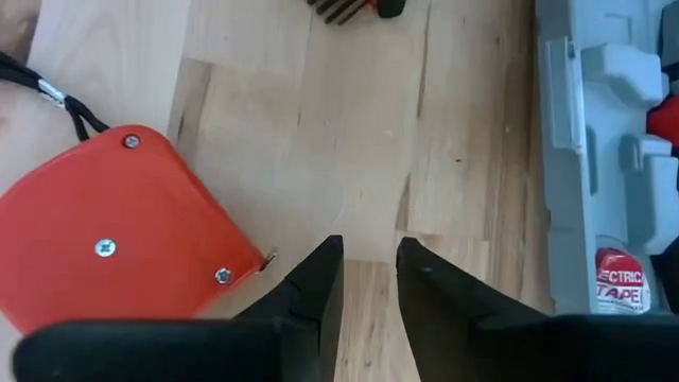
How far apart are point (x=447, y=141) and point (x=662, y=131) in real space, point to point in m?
0.106 m
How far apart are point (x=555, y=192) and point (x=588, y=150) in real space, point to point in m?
0.034 m
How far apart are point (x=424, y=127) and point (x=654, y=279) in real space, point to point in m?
0.125 m
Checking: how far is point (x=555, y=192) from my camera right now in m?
0.140 m
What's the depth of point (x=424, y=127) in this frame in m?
0.144 m
